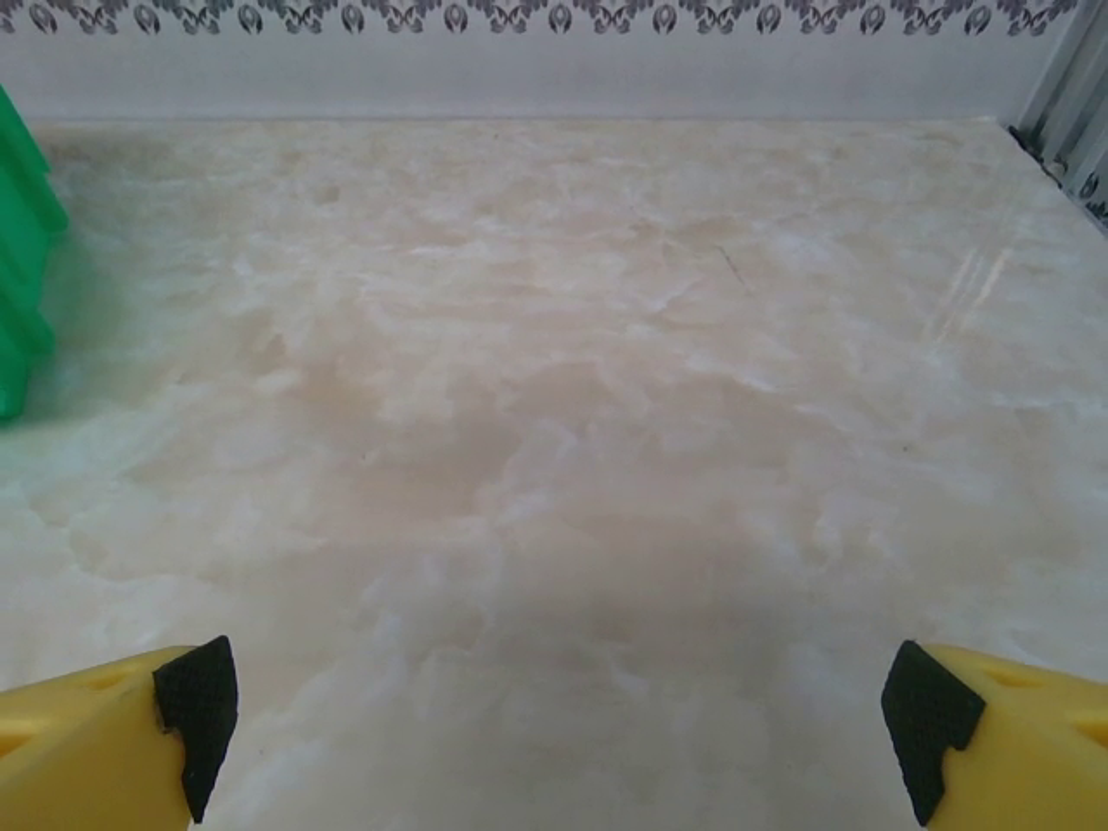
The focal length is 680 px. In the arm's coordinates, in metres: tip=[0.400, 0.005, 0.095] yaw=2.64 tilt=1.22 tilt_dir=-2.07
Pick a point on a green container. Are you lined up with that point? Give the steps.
Green container: pixel (44, 224)
Where the gripper would land if lowered straight down: below the image
Gap right in the image ≈ -0.230 m
Gap up in the image ≈ 0.235 m
Image right, in the arm's axes = (cos(yaw), sin(yaw)) = (cos(2.64), sin(2.64)) = (-0.877, 0.481)
Image up, in the arm's axes = (-sin(yaw), cos(yaw)) = (-0.481, -0.877)
Move = gap right × image right + gap up × image up = -0.230 × (-0.877, 0.481) + 0.235 × (-0.481, -0.877) = (0.089, -0.317) m
New position = tip + move = (0.400, 0.005) + (0.089, -0.317) = (0.489, -0.312) m
Length of the move = √(0.089² + (-0.317)²) = 0.329 m
Lined up (within 0.02 m)? 0.329 ≥ 0.02, so no
